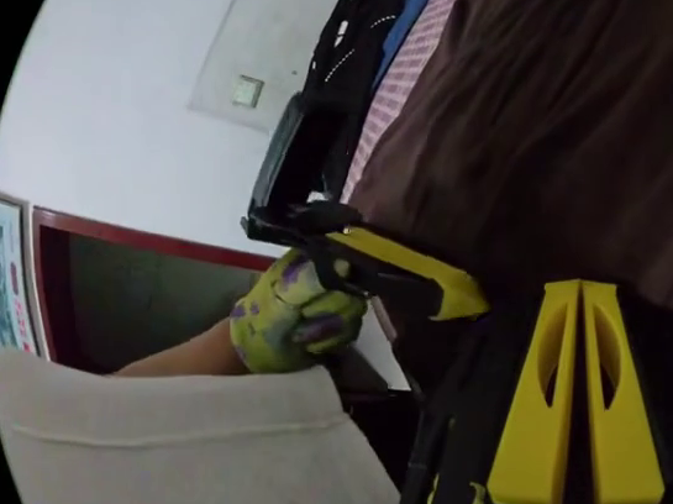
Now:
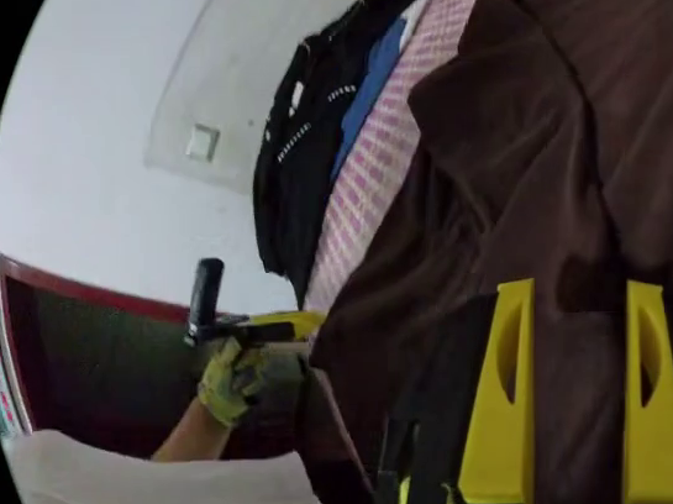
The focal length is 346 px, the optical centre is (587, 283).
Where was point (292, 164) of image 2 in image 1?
[337, 82]
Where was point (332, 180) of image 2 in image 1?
[373, 91]
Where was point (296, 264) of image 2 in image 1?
[336, 173]
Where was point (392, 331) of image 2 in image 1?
[418, 141]
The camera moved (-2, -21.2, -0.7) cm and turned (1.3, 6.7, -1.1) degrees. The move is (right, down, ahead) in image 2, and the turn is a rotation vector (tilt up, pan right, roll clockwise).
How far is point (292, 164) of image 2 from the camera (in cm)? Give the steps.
Match in image 1: (337, 82)
Lens distortion: too large to triangulate
Estimated depth: about 57.3 cm
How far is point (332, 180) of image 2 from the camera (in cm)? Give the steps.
Match in image 1: (373, 91)
Lens distortion: too large to triangulate
Estimated depth: about 57.0 cm
